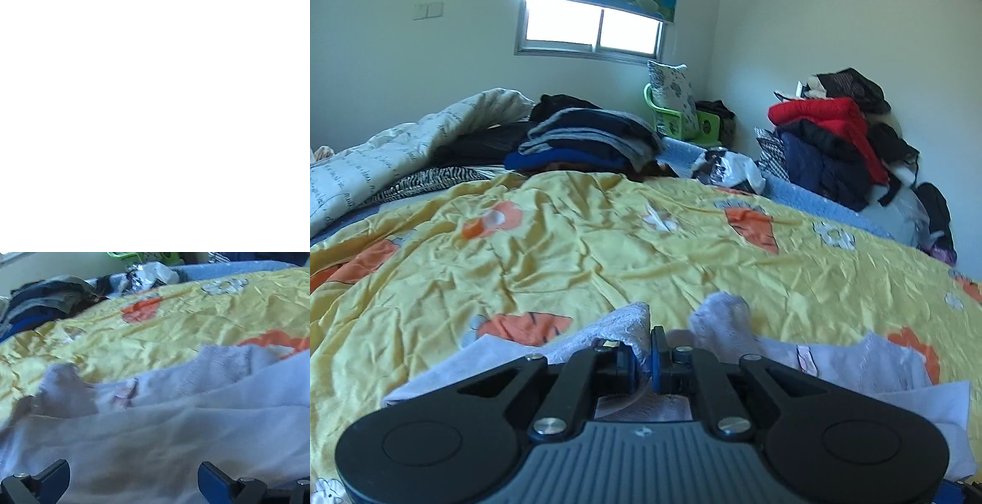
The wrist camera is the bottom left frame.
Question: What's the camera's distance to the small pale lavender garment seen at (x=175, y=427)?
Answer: Roughly 20.5 cm from the viewpoint.

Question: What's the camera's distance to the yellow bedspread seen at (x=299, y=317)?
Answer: Roughly 32.8 cm from the viewpoint.

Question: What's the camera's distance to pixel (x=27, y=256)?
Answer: Roughly 182.0 cm from the viewpoint.

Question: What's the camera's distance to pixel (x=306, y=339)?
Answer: Roughly 27.6 cm from the viewpoint.

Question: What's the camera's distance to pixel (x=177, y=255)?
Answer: Roughly 216.7 cm from the viewpoint.

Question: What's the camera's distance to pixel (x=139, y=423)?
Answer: Roughly 22.7 cm from the viewpoint.

